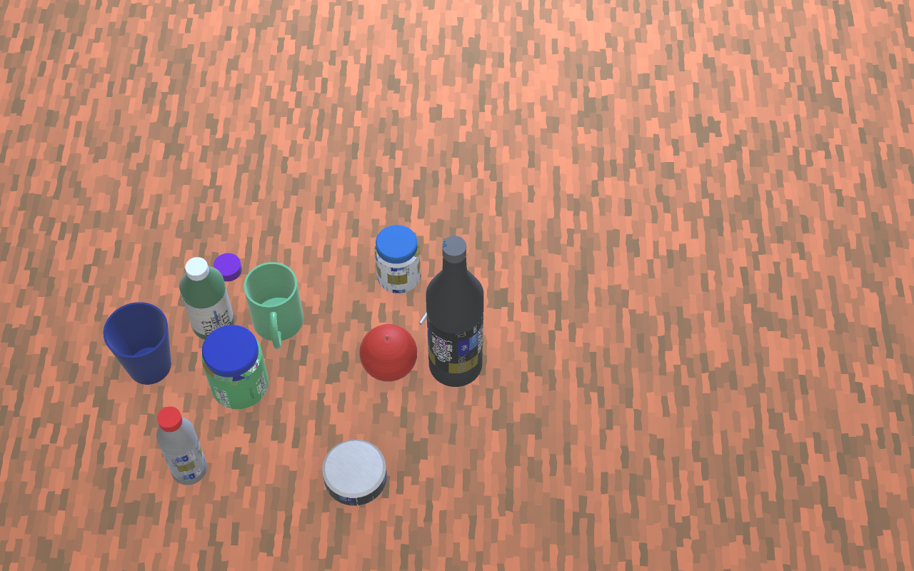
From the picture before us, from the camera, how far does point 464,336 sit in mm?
1870

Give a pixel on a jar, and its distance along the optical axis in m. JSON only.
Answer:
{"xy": [397, 259], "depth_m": 1.990}

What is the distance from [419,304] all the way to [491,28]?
21.49 inches

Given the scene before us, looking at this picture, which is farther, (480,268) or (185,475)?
(480,268)

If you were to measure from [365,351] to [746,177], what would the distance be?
2.191 feet

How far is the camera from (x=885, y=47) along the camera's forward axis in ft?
7.596

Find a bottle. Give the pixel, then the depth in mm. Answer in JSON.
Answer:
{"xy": [205, 297], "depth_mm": 1938}

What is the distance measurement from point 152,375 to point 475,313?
47.3cm

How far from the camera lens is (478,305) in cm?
183.6

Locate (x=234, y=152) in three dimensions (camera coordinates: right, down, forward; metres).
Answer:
(-0.347, -0.208, 2.207)

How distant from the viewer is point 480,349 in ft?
6.374

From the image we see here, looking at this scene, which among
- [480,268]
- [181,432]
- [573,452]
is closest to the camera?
[181,432]

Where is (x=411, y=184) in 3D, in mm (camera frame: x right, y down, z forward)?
(-70, -155, 2173)

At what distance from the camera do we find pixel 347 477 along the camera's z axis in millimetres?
1875

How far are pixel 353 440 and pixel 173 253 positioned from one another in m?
0.429

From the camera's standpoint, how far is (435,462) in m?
1.925

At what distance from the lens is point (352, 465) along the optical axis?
6.185 ft

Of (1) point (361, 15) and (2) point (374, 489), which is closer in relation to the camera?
(2) point (374, 489)

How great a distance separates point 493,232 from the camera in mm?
2125
